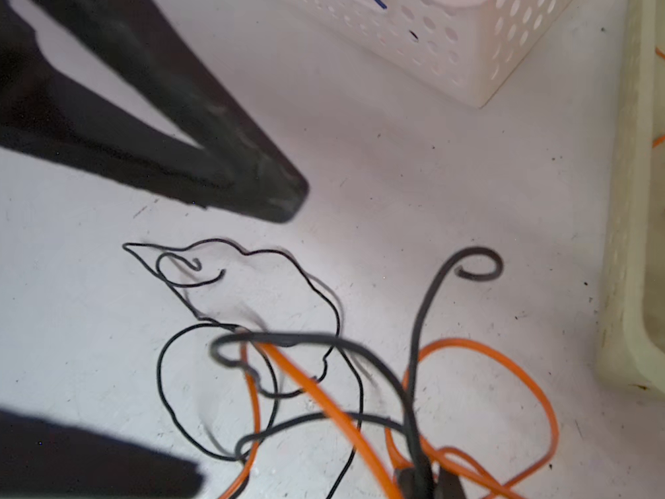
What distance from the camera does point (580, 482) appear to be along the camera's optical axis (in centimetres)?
17.6

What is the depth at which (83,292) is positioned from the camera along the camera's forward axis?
295 mm

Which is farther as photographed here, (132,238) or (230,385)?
(132,238)

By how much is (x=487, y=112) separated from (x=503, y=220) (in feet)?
0.230

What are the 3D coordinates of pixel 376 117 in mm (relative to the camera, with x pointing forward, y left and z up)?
(282, -29, 79)

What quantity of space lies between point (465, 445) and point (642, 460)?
0.076 m

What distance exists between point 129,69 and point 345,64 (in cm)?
25.0

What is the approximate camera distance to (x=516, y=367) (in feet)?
0.659

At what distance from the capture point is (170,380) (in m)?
0.256

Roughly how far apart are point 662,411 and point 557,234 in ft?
0.298

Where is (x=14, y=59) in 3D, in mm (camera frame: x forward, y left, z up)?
(104, 62, 37)

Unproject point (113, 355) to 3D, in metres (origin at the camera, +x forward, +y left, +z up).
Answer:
(0.272, 0.114, -0.053)

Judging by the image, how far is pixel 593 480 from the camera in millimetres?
174

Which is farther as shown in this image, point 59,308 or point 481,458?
point 59,308

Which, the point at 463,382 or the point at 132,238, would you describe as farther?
the point at 132,238

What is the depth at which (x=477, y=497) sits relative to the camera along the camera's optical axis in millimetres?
188

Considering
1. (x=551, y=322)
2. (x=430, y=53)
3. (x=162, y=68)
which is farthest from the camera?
(x=430, y=53)

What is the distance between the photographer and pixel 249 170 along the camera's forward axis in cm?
9.0

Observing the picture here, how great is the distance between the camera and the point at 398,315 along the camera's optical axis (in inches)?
9.02

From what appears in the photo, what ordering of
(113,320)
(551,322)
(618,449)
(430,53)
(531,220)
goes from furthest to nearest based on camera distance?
1. (113,320)
2. (430,53)
3. (531,220)
4. (551,322)
5. (618,449)

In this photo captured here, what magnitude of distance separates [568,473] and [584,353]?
5.0 centimetres

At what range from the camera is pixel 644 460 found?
17.0 cm

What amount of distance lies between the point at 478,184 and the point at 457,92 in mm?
57
